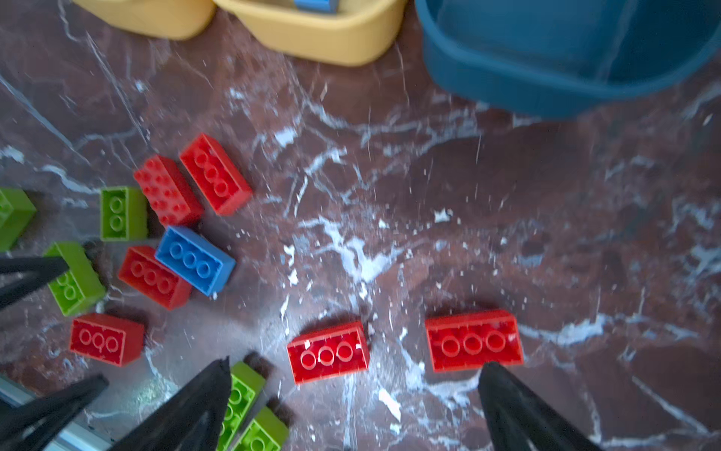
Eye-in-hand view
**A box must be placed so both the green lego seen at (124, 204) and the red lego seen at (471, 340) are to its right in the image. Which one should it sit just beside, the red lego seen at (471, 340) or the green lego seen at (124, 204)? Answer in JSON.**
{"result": "the green lego"}

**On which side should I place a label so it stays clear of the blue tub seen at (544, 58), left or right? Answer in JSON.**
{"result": "left"}

